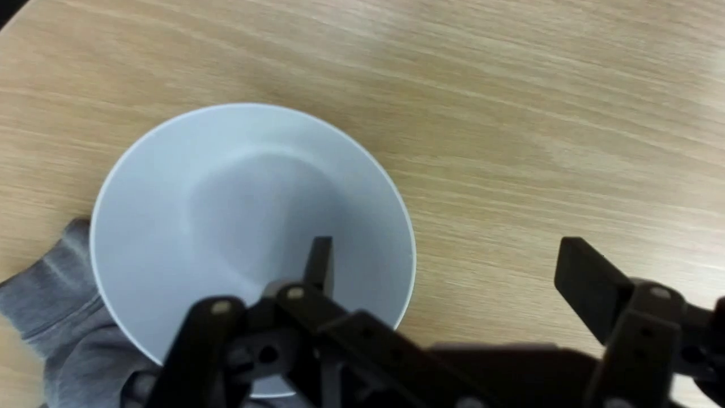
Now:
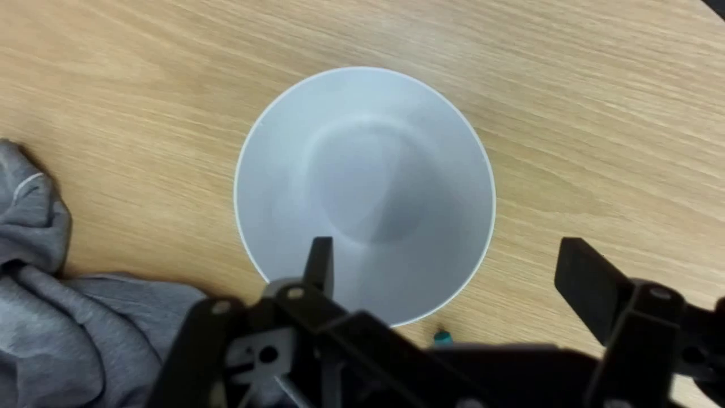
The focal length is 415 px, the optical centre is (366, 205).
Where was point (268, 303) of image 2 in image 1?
on the gripper
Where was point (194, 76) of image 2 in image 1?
[346, 111]
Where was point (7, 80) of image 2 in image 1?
[72, 140]
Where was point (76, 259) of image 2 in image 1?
hidden
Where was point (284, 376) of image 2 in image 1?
on the gripper
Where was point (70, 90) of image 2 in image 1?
hidden
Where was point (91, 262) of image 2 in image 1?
hidden
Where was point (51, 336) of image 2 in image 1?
out of view
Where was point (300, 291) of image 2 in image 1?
on the gripper
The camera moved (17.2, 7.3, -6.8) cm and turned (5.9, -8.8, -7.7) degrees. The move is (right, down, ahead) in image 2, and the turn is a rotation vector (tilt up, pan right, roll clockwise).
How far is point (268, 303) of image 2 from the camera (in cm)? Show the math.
Match in image 1: it moves with the camera, so can't triangulate
Depth ≈ 11.5 cm
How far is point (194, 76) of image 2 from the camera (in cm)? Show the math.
Match in image 1: (346, 111)
Lens distortion: small
Corrected for the turn = (346, 111) rotated by (-5.9, 8.8, 7.7) degrees = (419, 157)
Parallax in x = 419 - 194 = 225 px
Pixels from centre = 419 - 366 = 53 px
Depth = (focal length · move right - pixels from centre · move ahead) / parallax = (415 · 17.2 - 53 · (-6.8)) / 225 = (7138 - (-360.4)) / 225 = 7498.4 / 225 = 33.3 cm
